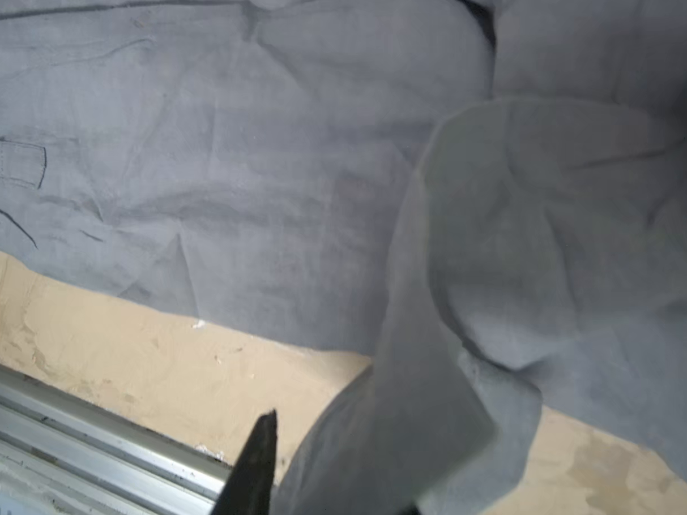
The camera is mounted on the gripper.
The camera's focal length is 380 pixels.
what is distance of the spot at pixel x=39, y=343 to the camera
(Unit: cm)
25.4
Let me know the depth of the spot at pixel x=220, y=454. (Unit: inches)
9.8
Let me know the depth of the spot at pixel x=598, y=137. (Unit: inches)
5.8
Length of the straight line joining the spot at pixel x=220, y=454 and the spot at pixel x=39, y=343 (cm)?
14.5
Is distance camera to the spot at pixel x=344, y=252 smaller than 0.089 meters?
no
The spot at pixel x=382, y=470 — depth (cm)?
7.9
